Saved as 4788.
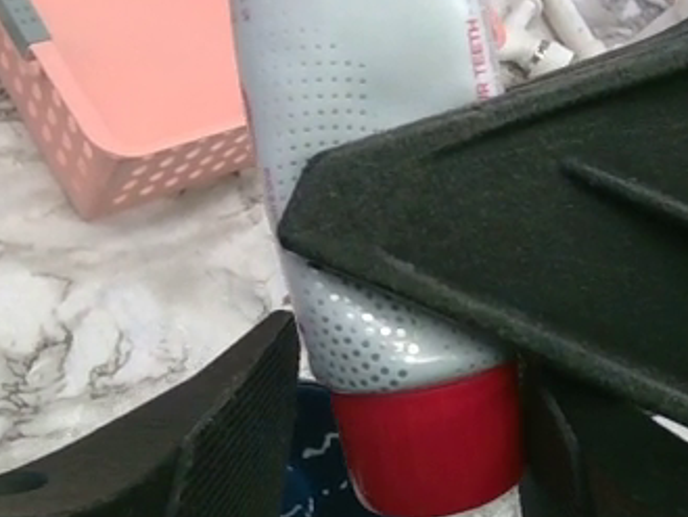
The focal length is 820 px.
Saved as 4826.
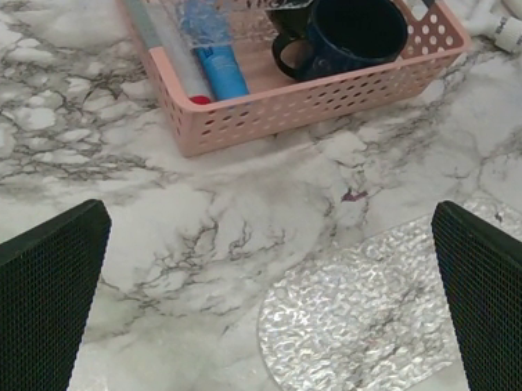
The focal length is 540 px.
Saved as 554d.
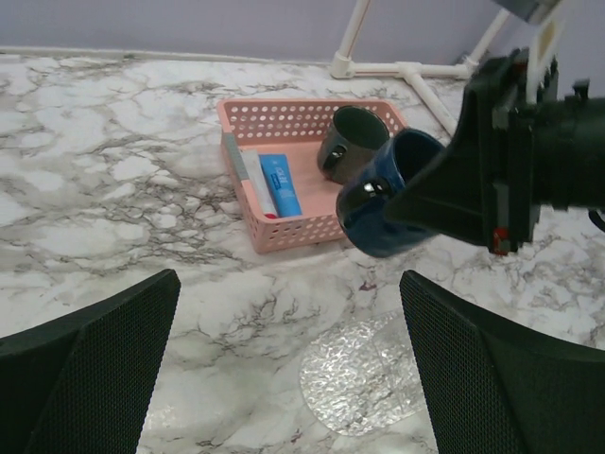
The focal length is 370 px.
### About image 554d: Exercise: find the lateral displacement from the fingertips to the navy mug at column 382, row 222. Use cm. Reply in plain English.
Probably 6.7cm to the right.

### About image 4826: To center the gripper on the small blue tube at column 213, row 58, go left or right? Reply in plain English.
Should be left.

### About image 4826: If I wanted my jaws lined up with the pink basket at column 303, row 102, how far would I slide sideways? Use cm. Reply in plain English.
Close to 1.5cm to the right.

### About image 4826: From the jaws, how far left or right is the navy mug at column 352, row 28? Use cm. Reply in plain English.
6.4cm to the right, roughly.

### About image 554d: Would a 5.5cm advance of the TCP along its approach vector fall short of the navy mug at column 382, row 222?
yes

